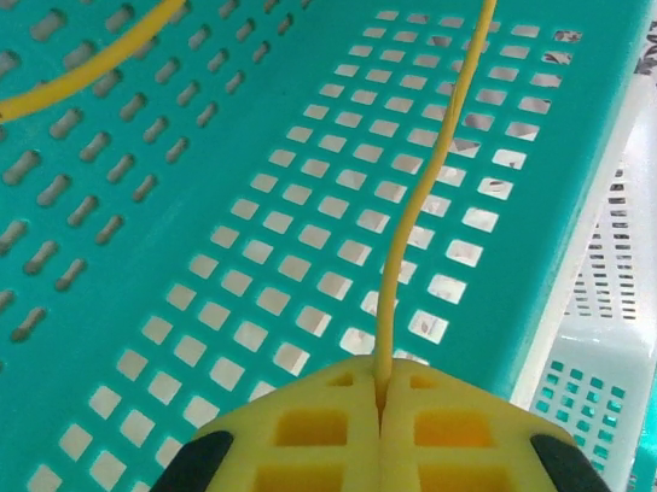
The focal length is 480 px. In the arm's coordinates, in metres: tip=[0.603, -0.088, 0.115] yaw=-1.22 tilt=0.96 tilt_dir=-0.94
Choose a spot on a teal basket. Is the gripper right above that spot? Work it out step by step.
Teal basket: pixel (199, 210)
Spot straight below the gripper: (227, 316)
Gap right in the picture ≈ 0.014 m (measured parallel to the ground, though from here the point appears left of the landing spot)
Gap up in the picture ≈ 0.020 m
Picture right, in the arm's axes = (cos(yaw), sin(yaw)) = (cos(-1.22), sin(-1.22)) = (0.344, -0.939)
Picture up, in the arm's axes = (-sin(yaw), cos(yaw)) = (0.939, 0.344)
Move = gap right · picture right + gap up · picture up = 0.014 · (0.344, -0.939) + 0.020 · (0.939, 0.344) = (0.024, -0.006) m
New position = tip + move = (0.603, -0.088) + (0.024, -0.006) = (0.627, -0.094) m
Length of the move = √(0.024² + (-0.006)²) = 0.025 m
Lined up (within 0.02 m)? 0.025 ≥ 0.02, so no
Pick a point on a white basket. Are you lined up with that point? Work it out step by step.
White basket: pixel (594, 386)
Spot straight below the gripper: (227, 316)
Gap right in the picture ≈ 0.261 m
Gap up in the picture ≈ -0.141 m
Picture right, in the arm's axes = (cos(yaw), sin(yaw)) = (cos(-1.22), sin(-1.22)) = (0.344, -0.939)
Picture up, in the arm's axes = (-sin(yaw), cos(yaw)) = (0.939, 0.344)
Move = gap right · picture right + gap up · picture up = 0.261 · (0.344, -0.939) + (-0.141) · (0.939, 0.344) = (-0.043, -0.294) m
New position = tip + move = (0.603, -0.088) + (-0.043, -0.294) = (0.560, -0.382) m
Length of the move = √((-0.043)² + (-0.294)²) = 0.297 m
Lined up (within 0.02 m)? 0.297 ≥ 0.02, so no
